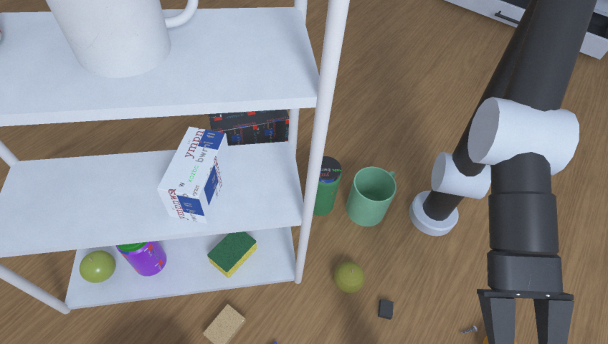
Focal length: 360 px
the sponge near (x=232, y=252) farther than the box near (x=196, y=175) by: 23.3 cm.
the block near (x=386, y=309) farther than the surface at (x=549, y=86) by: 29.1 cm.
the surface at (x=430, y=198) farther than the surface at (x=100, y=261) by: 11.4 cm.
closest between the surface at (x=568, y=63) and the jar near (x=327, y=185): The surface at (x=568, y=63).
